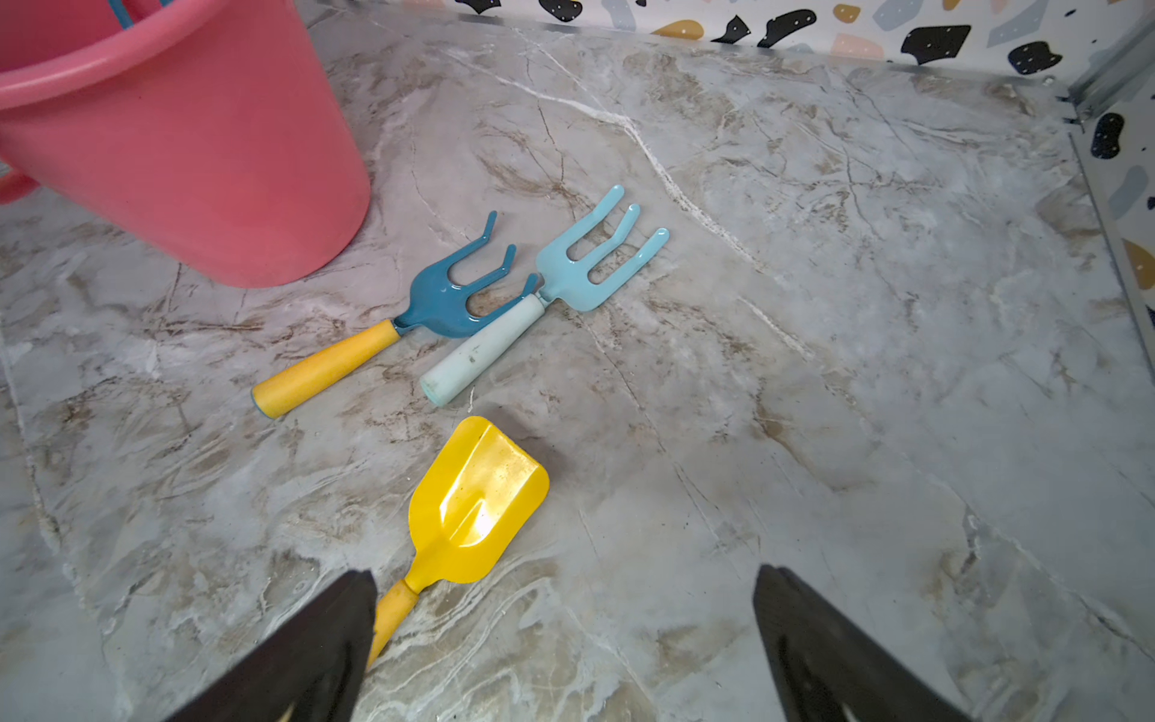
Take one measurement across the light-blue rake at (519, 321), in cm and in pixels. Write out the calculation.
Physical size ≈ 21.2 cm
Edge pixels: (431, 400), (636, 219)
Size in pixels = √((636 - 431)² + (400 - 219)²) = 273 px
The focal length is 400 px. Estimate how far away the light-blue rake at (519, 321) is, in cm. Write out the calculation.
Depth = focal length × physical size / size in pixels = 400 × 21.2 / 273 = 31.1 cm
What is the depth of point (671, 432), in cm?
28.8
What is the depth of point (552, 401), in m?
0.298
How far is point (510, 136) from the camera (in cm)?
39.0
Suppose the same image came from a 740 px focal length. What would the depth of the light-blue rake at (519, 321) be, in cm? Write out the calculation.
Depth = focal length × physical size / size in pixels = 740 × 21.2 / 273 = 57.5 cm
